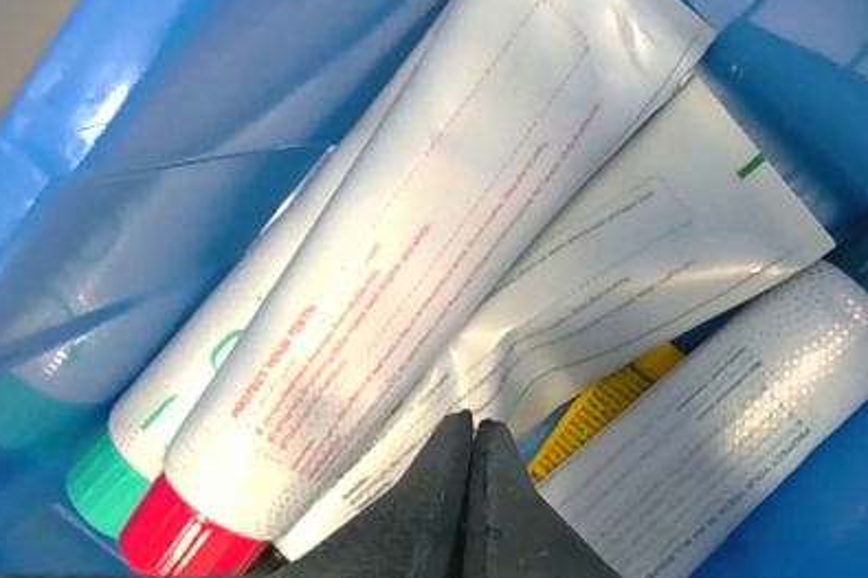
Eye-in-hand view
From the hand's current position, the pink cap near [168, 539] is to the left.
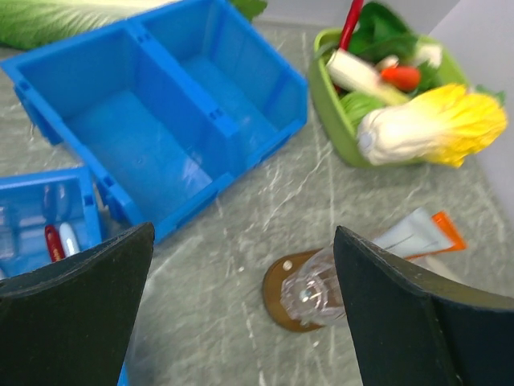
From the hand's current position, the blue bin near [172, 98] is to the left.
